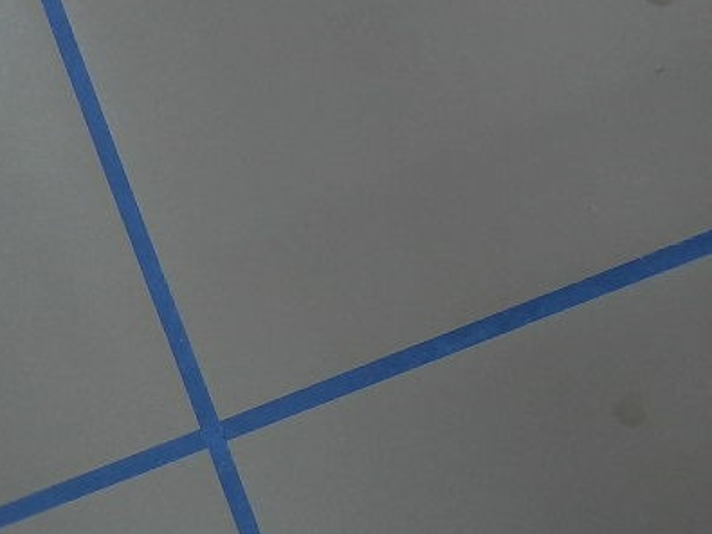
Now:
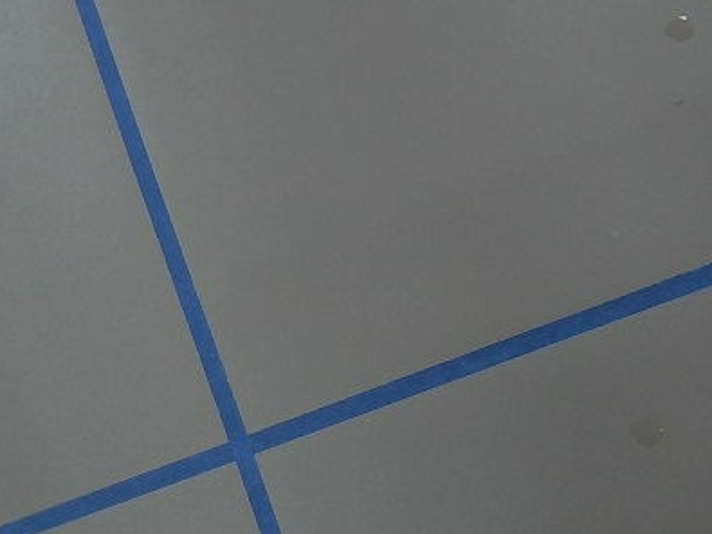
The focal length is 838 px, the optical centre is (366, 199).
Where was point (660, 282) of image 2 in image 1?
[642, 256]
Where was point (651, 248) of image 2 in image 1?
[632, 221]
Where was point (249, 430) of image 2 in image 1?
[221, 416]
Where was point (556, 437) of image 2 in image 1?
[536, 418]
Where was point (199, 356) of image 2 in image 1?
[167, 341]
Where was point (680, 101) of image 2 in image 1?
[661, 69]
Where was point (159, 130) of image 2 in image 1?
[122, 108]
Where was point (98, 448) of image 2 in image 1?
[65, 437]
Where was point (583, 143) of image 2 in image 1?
[561, 114]
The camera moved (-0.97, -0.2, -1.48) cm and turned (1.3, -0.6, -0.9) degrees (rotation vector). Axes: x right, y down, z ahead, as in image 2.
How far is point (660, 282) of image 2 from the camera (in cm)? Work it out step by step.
Same point in image 1: (642, 256)
Lens distortion: small
Corrected for the turn = (642, 256) rotated by (-1.3, 0.6, 0.9) degrees = (651, 280)
Disparity in x = 651 - 660 = -9 px, too small to triangulate
Estimated depth ≈ 39.4 cm
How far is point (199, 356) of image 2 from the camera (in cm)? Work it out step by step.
Same point in image 1: (167, 341)
Lens distortion: small
Corrected for the turn = (167, 341) rotated by (-1.3, 0.6, 0.9) degrees = (173, 357)
Disparity in x = 173 - 199 = -26 px
Pixels from centre = 173 - 366 = -193 px
Depth = (focal length × move right - pixels from centre × move ahead) / disparity = (838 × (-0.97) - (-193) × (-1.48)) / (-26) = (-812.86 - 285.64) / (-26) = -1098.5 / (-26) = 42.2 cm
